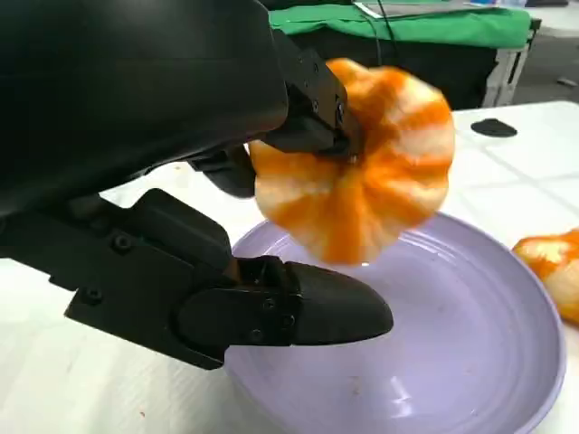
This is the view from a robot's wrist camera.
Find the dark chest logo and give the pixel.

No dark chest logo in view.

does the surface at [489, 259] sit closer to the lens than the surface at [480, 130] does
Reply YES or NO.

YES.

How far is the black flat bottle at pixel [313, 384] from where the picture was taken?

Not in frame.

